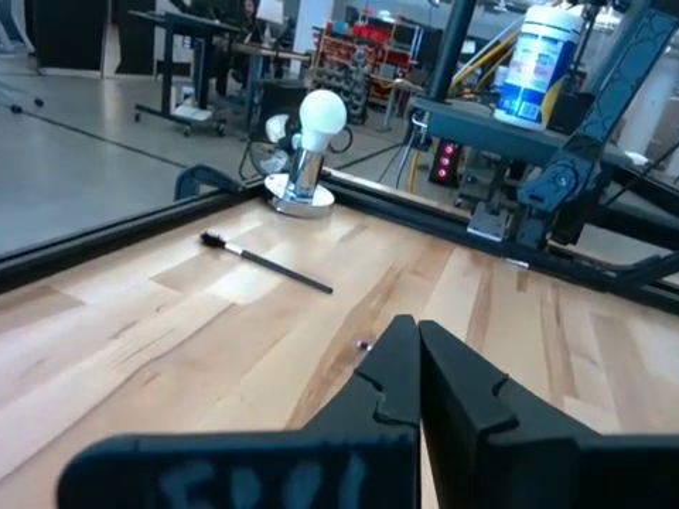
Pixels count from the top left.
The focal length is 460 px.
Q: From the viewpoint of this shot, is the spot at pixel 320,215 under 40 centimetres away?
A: no
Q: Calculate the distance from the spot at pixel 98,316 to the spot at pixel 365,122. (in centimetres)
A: approximately 517 centimetres
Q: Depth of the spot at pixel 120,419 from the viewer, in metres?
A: approximately 0.26 metres
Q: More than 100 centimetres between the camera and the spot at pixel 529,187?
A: no
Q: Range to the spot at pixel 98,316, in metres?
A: approximately 0.34 metres
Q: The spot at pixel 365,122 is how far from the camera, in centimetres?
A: approximately 524 centimetres
